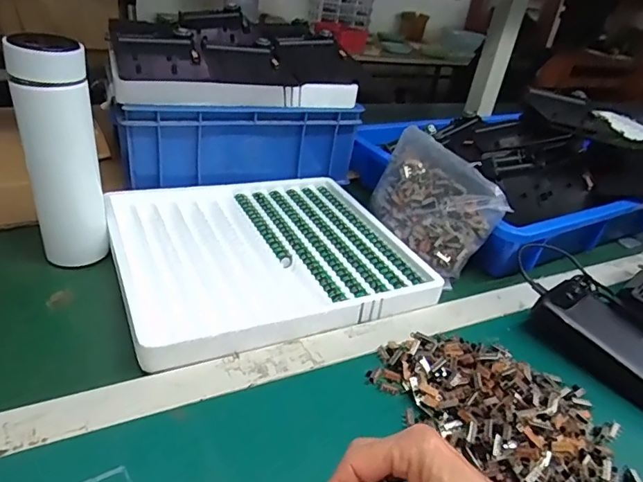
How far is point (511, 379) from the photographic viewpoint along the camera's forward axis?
15.27 inches

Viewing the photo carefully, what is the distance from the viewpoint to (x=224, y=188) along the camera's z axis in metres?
0.67

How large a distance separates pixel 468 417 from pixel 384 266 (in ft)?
0.70

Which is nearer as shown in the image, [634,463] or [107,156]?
[634,463]

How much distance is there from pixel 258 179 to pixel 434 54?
2053 mm

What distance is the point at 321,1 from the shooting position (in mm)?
2491

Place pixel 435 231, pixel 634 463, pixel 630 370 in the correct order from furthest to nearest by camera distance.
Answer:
pixel 435 231 > pixel 630 370 > pixel 634 463

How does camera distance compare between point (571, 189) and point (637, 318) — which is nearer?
point (637, 318)

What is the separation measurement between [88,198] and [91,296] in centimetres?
10.4

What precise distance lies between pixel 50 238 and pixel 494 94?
0.85 metres

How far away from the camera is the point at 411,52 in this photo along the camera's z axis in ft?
7.97

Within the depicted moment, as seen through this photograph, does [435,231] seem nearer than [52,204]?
No

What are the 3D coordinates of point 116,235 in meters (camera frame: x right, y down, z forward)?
(-0.224, -0.006, 0.527)

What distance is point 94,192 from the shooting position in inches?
20.01

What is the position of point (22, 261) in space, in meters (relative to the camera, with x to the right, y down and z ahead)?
(-0.320, 0.022, 0.516)

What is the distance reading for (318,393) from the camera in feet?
1.33

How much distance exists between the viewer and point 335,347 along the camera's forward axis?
17.83 inches

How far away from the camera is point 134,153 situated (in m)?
0.61

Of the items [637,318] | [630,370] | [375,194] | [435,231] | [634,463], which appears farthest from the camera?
[375,194]

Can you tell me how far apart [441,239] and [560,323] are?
15.9 centimetres

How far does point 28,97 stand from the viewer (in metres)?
0.43

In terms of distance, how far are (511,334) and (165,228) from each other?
403 mm

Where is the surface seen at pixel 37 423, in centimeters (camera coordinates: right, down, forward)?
(-20.4, 13.1, 34.7)
